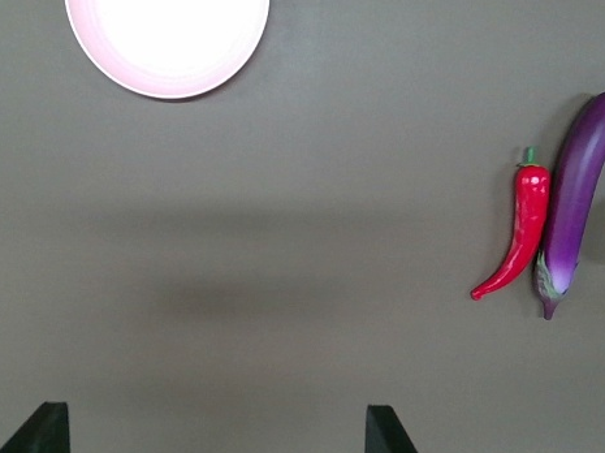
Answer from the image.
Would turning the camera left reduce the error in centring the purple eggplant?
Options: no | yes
no
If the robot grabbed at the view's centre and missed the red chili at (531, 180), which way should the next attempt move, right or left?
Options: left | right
right
